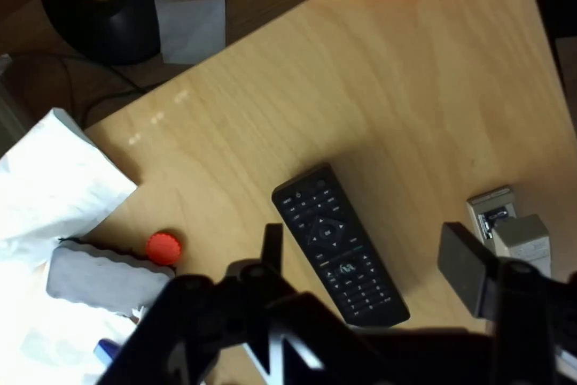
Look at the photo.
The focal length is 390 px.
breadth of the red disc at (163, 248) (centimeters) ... 3.3
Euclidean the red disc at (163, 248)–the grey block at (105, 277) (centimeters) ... 5.6
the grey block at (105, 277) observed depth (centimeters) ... 34.9
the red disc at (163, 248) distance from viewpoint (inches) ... 14.0
